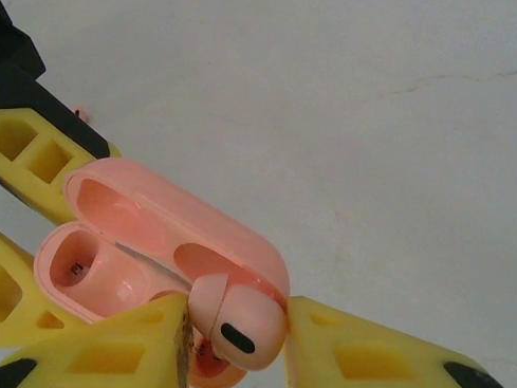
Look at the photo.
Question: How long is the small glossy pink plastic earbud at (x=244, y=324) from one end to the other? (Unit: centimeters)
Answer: 2.1 centimeters

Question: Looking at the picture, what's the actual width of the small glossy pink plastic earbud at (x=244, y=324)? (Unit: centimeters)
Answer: 1.5 centimeters

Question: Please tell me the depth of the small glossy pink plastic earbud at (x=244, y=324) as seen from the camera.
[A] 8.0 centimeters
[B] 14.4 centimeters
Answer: A

